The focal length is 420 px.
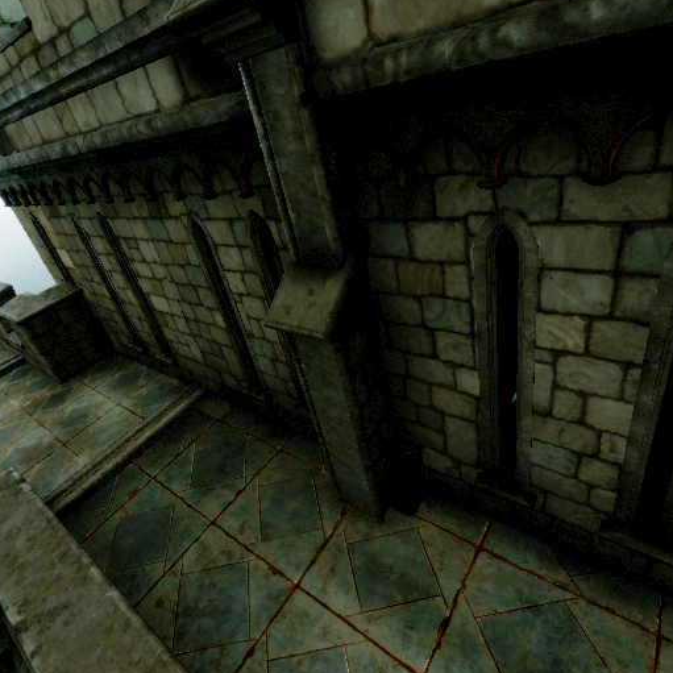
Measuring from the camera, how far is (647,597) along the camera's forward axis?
142 inches

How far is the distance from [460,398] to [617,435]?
1.08 metres

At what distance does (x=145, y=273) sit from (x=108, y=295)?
73.2 inches

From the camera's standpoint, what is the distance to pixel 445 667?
11.3ft

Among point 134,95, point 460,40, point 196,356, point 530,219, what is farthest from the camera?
point 196,356

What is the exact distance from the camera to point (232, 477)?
5359 millimetres

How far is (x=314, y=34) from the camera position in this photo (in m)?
2.37

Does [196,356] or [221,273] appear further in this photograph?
[196,356]

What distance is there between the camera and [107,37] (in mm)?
3120

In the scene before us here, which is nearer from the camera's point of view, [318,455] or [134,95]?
[134,95]

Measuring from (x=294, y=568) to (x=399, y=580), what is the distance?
1033mm

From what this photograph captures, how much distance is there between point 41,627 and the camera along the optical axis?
350 centimetres

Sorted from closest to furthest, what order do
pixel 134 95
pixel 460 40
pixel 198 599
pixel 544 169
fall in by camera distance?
pixel 460 40, pixel 544 169, pixel 134 95, pixel 198 599

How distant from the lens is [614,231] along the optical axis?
2337mm

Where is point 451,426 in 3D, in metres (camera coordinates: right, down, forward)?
(1.02, 0.80, 3.94)

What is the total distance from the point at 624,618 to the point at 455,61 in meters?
4.13

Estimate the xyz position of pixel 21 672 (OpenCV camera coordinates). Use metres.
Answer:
(-3.29, 3.50, 4.29)

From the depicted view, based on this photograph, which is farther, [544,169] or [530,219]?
[530,219]

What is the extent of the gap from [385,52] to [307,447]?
14.8 feet

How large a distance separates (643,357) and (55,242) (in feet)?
28.4

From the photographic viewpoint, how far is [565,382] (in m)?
3.03

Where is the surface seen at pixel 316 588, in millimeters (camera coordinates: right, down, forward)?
(-201, 2369, 4068)

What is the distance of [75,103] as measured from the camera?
162 inches
